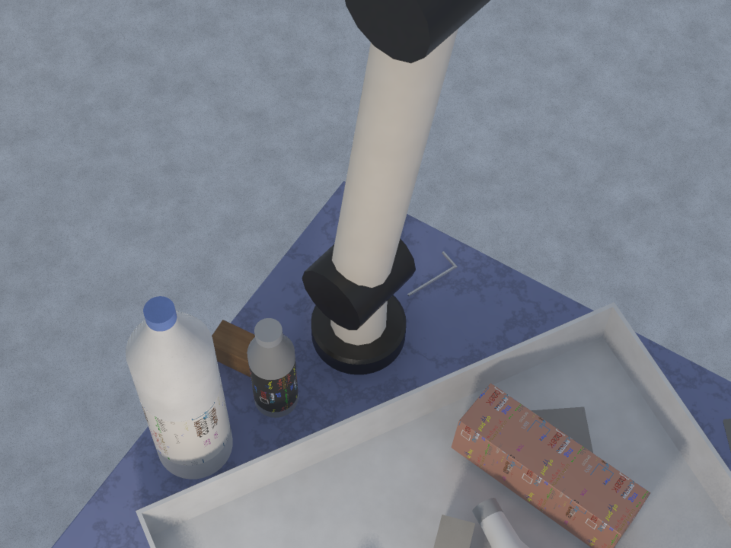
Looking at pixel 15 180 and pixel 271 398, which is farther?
pixel 15 180

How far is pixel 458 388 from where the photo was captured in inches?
55.74

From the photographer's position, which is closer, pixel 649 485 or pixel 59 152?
pixel 649 485

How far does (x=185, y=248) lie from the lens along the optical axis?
93.45 inches

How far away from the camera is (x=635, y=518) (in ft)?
4.491

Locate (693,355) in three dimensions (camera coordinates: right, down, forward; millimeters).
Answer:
(611, 151, 2259)

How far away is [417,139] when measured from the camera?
1.080 metres

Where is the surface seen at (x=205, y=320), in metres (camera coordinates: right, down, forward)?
(-0.301, 0.088, 2.288)

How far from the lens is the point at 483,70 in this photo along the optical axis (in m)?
2.624

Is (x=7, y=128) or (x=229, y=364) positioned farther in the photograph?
(x=7, y=128)

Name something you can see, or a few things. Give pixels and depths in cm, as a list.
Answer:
- bottle (180, 390): 120.2 cm

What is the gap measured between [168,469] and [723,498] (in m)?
0.628

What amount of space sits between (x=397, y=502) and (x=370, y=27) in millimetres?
629

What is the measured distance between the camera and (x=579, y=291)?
2.330m

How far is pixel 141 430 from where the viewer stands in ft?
7.111

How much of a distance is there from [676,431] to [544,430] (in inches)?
6.65

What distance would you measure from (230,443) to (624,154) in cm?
138.1

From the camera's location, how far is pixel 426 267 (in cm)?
154.8
